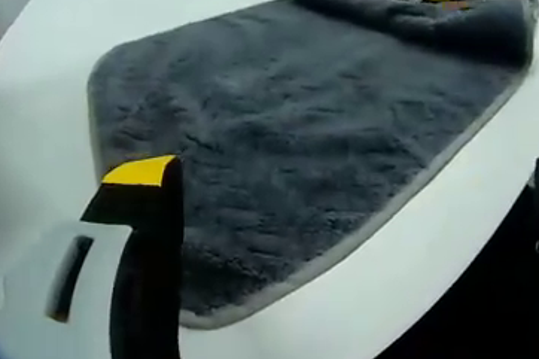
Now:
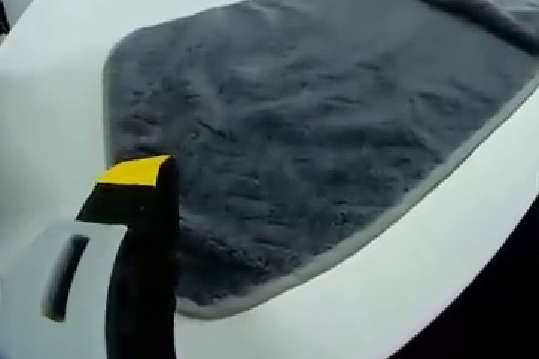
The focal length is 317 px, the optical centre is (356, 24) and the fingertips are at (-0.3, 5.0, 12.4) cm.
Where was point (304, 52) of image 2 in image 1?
[285, 64]
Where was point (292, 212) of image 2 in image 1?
[281, 221]
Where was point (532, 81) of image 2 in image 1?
[510, 85]
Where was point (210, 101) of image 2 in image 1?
[196, 115]
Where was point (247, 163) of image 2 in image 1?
[235, 174]
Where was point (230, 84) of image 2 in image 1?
[213, 97]
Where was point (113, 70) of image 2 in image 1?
[98, 87]
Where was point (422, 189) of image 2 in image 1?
[406, 194]
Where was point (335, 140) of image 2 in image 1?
[320, 149]
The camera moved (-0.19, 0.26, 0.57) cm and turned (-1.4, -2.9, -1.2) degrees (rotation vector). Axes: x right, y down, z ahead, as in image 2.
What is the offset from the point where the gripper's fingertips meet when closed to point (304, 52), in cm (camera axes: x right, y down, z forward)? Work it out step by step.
In image 1: (285, 64)
Lens distortion: small
Without the rotation = (285, 64) rotated by (1.4, 2.9, 1.2) degrees = (301, 54)
Disparity in x = 301 − 304 = -3 px, too small to triangulate
Depth by eye ≈ 28.5 cm
Right of the camera = (x − centre x) × depth / focal length = (304 − 356) × 28.5 / 317 = -4.7 cm
Down from the camera = (y − centre y) × depth / focal length = (52 − 24) × 28.5 / 317 = 2.5 cm
Offset = (right, down, depth) − fingertips = (-4.7, 2.5, 28.5) − (-0.3, 5.0, 12.4) = (-4.4, -2.5, 16.1) cm
Between the fingers? no
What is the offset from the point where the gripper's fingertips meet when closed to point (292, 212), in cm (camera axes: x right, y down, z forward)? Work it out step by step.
In image 1: (281, 221)
Lens distortion: too large to triangulate
Depth by eye ≈ 13.7 cm
Right of the camera ≈ -3.2 cm
Down from the camera ≈ 9.5 cm
Offset = (right, down, depth) − fingertips = (-3.2, 9.5, 13.7) − (-0.3, 5.0, 12.4) = (-2.9, 4.5, 1.3) cm
Between the fingers? no
